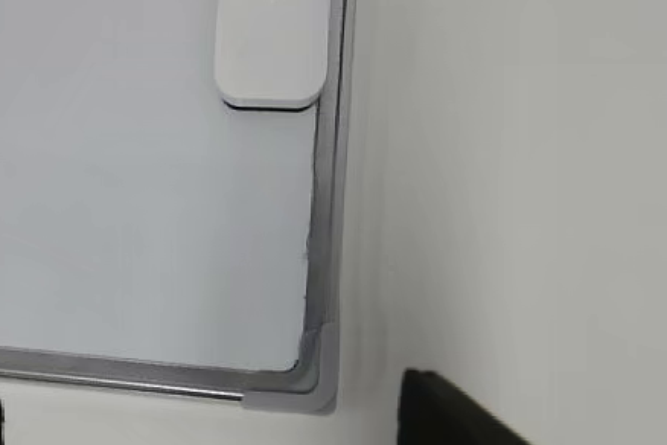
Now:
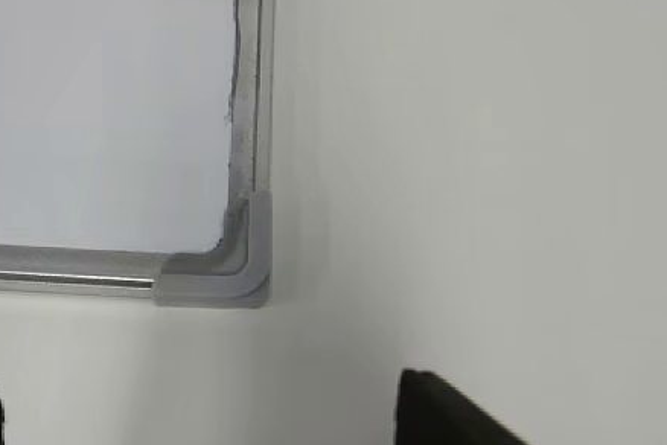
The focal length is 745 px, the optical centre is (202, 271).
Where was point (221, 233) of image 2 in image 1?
[297, 356]
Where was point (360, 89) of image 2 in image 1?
[415, 230]
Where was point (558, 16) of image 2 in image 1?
[590, 167]
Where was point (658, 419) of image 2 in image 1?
out of view
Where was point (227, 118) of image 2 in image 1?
[304, 256]
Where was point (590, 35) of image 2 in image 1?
[617, 185]
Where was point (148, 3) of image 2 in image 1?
[241, 153]
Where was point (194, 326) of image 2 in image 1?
[274, 430]
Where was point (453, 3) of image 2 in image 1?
[498, 154]
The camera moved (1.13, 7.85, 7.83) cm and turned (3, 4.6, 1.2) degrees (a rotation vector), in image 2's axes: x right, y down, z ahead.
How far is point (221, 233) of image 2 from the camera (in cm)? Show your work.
In image 1: (297, 356)
Lens distortion: small
With the camera's turn undone = (297, 356) rotated by (-3, -4.6, -1.2) degrees = (239, 394)
Shift in y = 394 - 233 = 161 px
Pixels from centre = 394 - 271 = 123 px
Depth = (focal length × move down - pixels from centre × move ahead) / shift = (745 × 7.85 - 123 × 7.83) / 161 = (5848.25 - 963.09) / 161 = 4885.16 / 161 = 30.3 cm
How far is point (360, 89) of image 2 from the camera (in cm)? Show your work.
In image 1: (415, 230)
Lens distortion: small
With the camera's turn undone = (415, 230) rotated by (-3, -4.6, -1.2) degrees = (351, 266)
Shift in y = 266 - 89 = 177 px
Pixels from centre = 266 - 271 = -5 px
Depth = (focal length × move down - pixels from centre × move ahead) / shift = (745 × 7.85 - (-5) × 7.83) / 177 = (5848.25 - (-39.15)) / 177 = 5887.4 / 177 = 33.3 cm
